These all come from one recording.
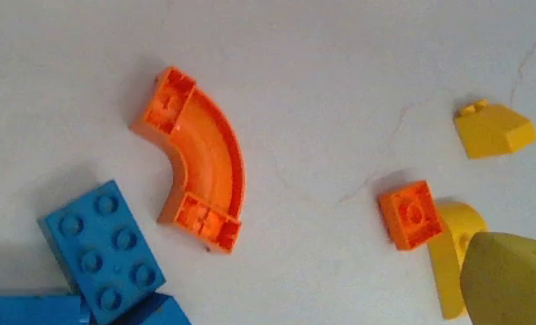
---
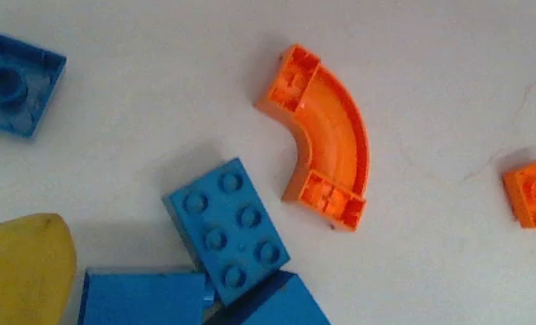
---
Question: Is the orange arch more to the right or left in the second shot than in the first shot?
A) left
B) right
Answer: B

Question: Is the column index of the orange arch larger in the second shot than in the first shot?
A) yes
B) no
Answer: A

